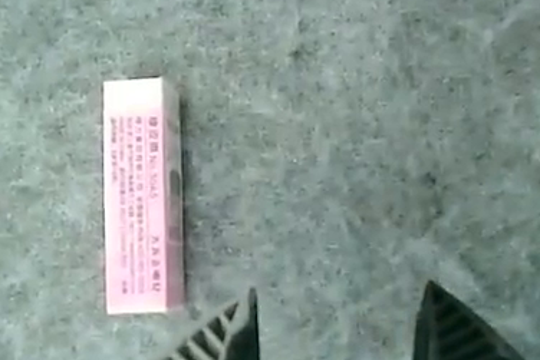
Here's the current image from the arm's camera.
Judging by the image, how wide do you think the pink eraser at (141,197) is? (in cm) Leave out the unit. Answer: 1.9
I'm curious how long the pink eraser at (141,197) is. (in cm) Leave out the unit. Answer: 6.0
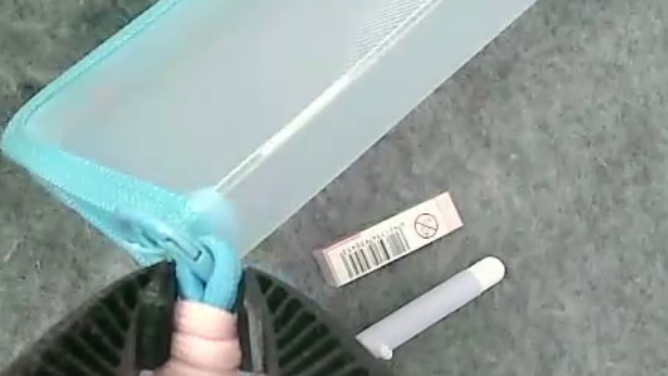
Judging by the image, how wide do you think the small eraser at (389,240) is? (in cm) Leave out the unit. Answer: 1.6
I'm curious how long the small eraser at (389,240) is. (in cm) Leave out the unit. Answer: 6.1
